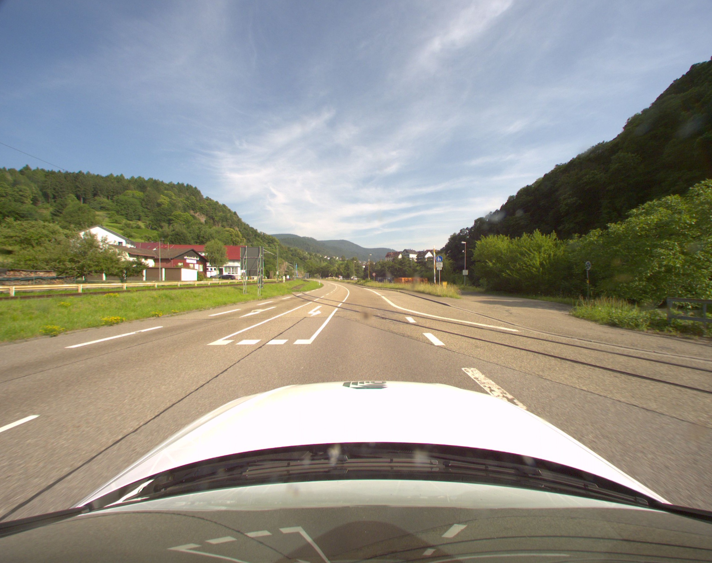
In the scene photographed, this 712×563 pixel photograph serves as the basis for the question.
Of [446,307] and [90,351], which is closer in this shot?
[90,351]

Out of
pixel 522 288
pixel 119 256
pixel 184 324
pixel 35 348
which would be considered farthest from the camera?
pixel 119 256

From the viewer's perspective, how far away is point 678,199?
15.2m

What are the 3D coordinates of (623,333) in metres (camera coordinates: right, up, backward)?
(6.92, -1.38, -7.03)

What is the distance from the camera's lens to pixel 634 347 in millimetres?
5773

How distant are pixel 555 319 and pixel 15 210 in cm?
12859

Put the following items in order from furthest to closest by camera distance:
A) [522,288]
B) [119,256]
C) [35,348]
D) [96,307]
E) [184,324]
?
[119,256]
[522,288]
[96,307]
[184,324]
[35,348]

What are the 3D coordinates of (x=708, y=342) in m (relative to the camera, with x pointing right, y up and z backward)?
(7.85, -1.40, -6.02)

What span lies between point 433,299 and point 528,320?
31.1 ft

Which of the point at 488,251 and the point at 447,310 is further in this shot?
the point at 488,251

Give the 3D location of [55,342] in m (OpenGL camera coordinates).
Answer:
(-7.73, -1.55, -6.73)

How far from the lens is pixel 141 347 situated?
6.01 meters

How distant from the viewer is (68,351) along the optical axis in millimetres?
5867

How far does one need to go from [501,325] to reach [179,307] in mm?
15013

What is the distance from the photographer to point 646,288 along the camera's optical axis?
43.2ft

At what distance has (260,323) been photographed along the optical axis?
30.4ft

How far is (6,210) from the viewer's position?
7753cm

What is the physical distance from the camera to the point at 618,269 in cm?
1849

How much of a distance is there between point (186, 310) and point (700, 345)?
18493mm

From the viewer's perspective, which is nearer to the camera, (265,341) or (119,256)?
(265,341)

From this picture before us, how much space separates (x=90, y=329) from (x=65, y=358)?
455cm

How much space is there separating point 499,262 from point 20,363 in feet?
108

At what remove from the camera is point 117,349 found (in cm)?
586
